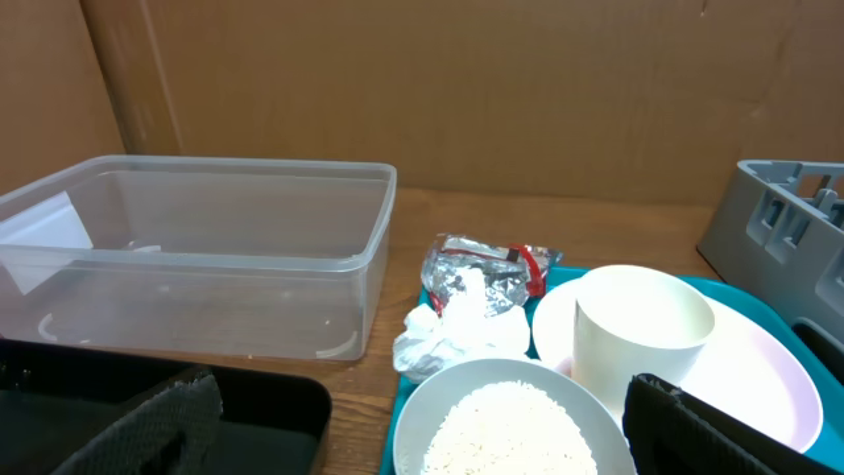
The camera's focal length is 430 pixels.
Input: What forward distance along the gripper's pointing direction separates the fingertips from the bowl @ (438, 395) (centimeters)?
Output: approx. 12.0 cm
